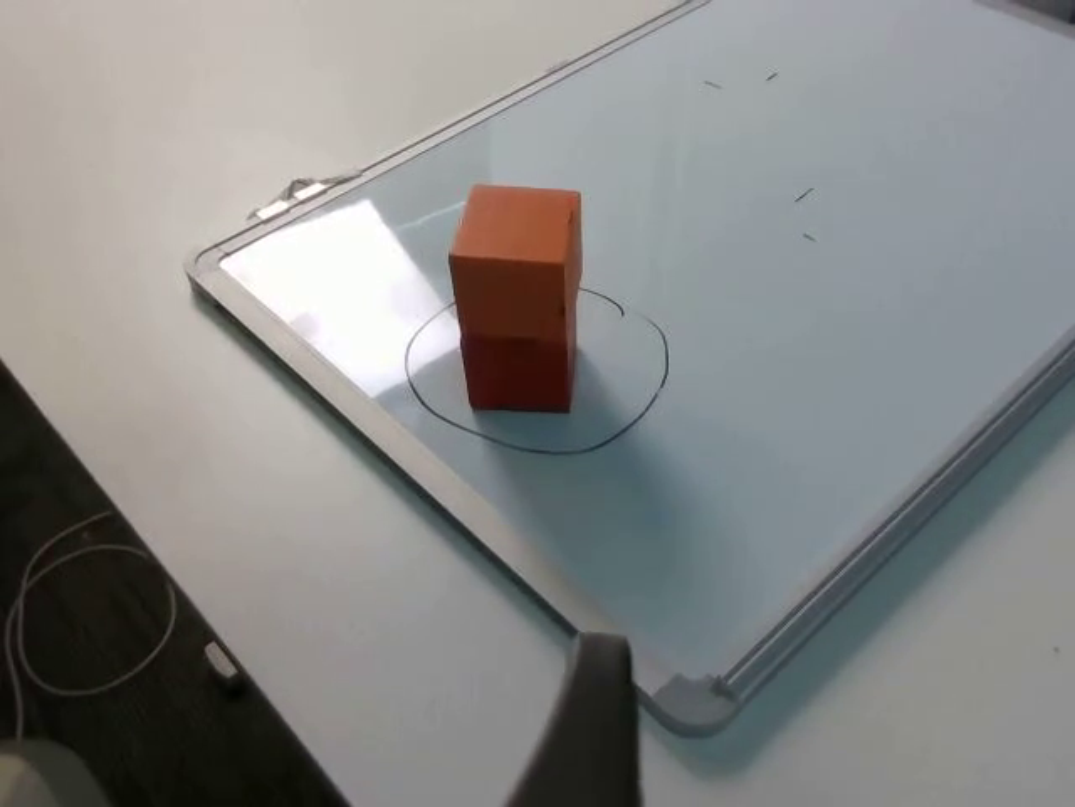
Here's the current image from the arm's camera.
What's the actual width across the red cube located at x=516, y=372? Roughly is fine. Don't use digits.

Two inches.

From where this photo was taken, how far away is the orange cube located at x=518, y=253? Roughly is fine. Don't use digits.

Seventeen inches.

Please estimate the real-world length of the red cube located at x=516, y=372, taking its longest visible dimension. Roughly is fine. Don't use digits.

Four inches.

